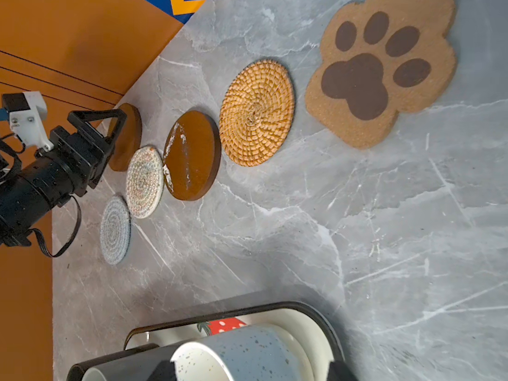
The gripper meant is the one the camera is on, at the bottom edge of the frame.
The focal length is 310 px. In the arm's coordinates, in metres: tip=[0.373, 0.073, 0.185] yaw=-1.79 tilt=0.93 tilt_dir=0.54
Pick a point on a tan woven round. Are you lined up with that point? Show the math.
Tan woven round: pixel (259, 99)
Where the gripper would land if it went straight down: (417, 302)
Error right in the picture ≈ -0.139 m
Error up in the picture ≈ 0.183 m
Picture right, in the arm's axes = (cos(yaw), sin(yaw)) = (cos(-1.79), sin(-1.79)) = (-0.217, -0.976)
Picture up, in the arm's axes = (-sin(yaw), cos(yaw)) = (0.976, -0.217)
Move = error right * picture right + error up * picture up = -0.139 * (-0.217, -0.976) + 0.183 * (0.976, -0.217) = (0.209, 0.096) m
New position = tip + move = (0.373, 0.073) + (0.209, 0.096) = (0.582, 0.169) m
Length of the move = sqrt(0.209^2 + 0.096^2) = 0.230 m
Lined up (within 0.02 m)? 0.230 >= 0.02, so no
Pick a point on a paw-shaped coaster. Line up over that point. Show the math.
Paw-shaped coaster: pixel (385, 72)
Where the gripper would land if it went straight down: (417, 302)
Error right in the picture ≈ -0.008 m
Error up in the picture ≈ 0.163 m
Picture right, in the arm's axes = (cos(yaw), sin(yaw)) = (cos(-1.79), sin(-1.79)) = (-0.217, -0.976)
Picture up, in the arm's axes = (-sin(yaw), cos(yaw)) = (0.976, -0.217)
Move = error right * picture right + error up * picture up = -0.008 * (-0.217, -0.976) + 0.163 * (0.976, -0.217) = (0.161, -0.028) m
New position = tip + move = (0.373, 0.073) + (0.161, -0.028) = (0.534, 0.045) m
Length of the move = sqrt(0.161^2 + (-0.028)^2) = 0.163 m
Lined up already (within 0.02 m)? 0.163 >= 0.02, so no
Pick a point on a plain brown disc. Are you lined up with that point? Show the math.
Plain brown disc: pixel (190, 155)
Where the gripper would land if it went straight down: (417, 302)
Error right in the picture ≈ -0.249 m
Error up in the picture ≈ 0.145 m
Picture right, in the arm's axes = (cos(yaw), sin(yaw)) = (cos(-1.79), sin(-1.79)) = (-0.217, -0.976)
Picture up, in the arm's axes = (-sin(yaw), cos(yaw)) = (0.976, -0.217)
Move = error right * picture right + error up * picture up = -0.249 * (-0.217, -0.976) + 0.145 * (0.976, -0.217) = (0.196, 0.212) m
New position = tip + move = (0.373, 0.073) + (0.196, 0.212) = (0.569, 0.285) m
Length of the move = sqrt(0.196^2 + 0.212^2) = 0.289 m
Lined up (within 0.02 m)? 0.289 >= 0.02, so no
